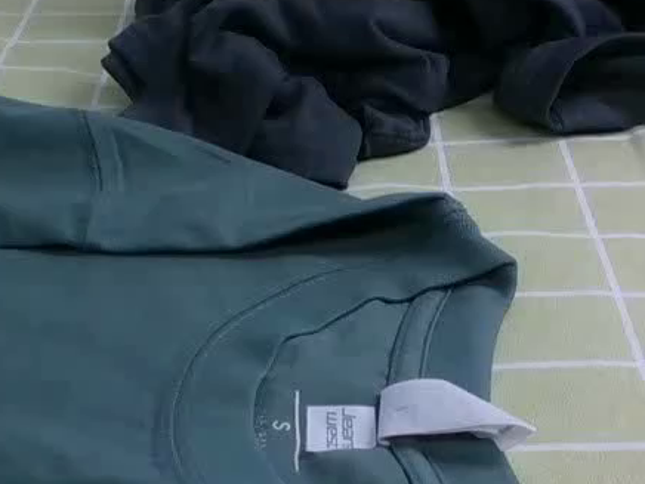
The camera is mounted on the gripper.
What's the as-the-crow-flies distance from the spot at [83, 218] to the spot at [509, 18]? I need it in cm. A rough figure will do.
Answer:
Around 19 cm, point to point.
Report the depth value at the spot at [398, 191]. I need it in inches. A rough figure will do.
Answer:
Depth: 20 in.
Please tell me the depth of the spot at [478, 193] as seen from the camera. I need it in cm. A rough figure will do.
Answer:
Roughly 50 cm from the viewpoint.
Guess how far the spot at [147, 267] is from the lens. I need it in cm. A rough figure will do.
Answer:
Maybe 46 cm.
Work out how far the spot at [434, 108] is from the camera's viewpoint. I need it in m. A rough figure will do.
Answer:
0.55 m, roughly.
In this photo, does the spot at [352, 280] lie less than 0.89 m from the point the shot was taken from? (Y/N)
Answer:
Y
